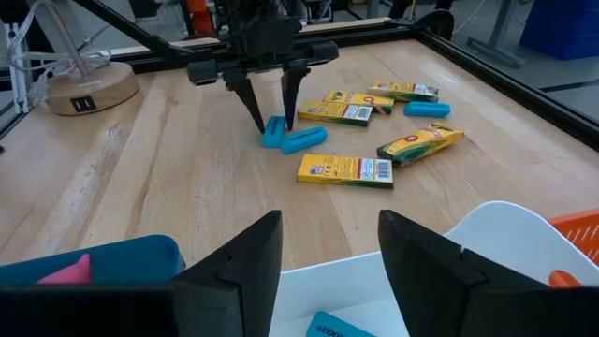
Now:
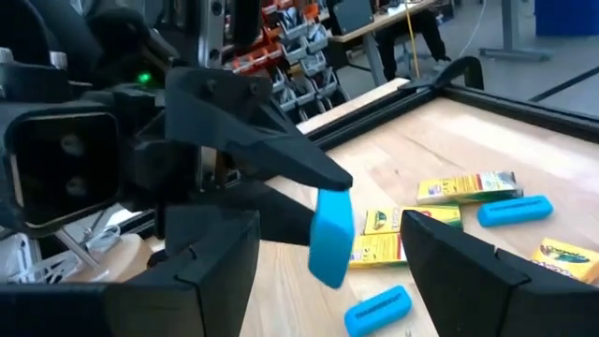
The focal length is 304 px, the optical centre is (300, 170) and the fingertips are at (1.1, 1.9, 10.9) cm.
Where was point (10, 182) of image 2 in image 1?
out of view
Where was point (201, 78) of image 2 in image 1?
out of view
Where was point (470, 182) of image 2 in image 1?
[407, 86]
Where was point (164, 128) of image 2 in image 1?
out of view
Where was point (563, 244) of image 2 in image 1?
[444, 124]
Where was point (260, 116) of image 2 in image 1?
out of view
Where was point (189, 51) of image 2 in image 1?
out of view
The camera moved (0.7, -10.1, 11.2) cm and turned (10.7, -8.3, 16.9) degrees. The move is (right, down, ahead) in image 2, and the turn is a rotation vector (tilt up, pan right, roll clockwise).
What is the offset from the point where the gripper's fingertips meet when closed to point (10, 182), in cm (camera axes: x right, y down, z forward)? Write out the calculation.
Match in image 1: out of view, so can't triangulate
Estimated depth ≈ 10.5 cm
Right of the camera ≈ -10.2 cm
Down from the camera ≈ 0.4 cm
Offset = (right, down, depth) - fingertips = (-10.2, 0.4, 10.5) - (1.1, 1.9, 10.9) = (-11.3, -1.5, -0.4) cm
Between the fingers? no
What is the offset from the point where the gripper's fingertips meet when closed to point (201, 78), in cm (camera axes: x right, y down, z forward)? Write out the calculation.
Match in image 1: out of view, so can't triangulate
Estimated depth ≈ 12.3 cm
Right of the camera = (x - centre x) × depth / focal length = (201 - 300) × 12.3 / 304 = -4.0 cm
Down from the camera = (y - centre y) × depth / focal length = (78 - 170) × 12.3 / 304 = -3.7 cm
Offset = (right, down, depth) - fingertips = (-4.0, -3.7, 12.3) - (1.1, 1.9, 10.9) = (-5.1, -5.6, 1.4) cm
Between the fingers? no
